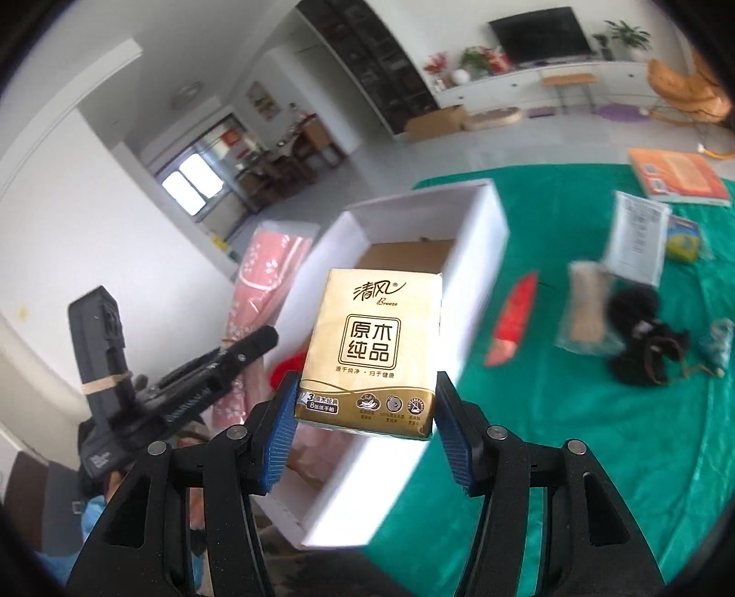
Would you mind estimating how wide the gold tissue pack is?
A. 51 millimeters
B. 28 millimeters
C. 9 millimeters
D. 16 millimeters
A
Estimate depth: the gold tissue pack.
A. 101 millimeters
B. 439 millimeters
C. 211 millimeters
A
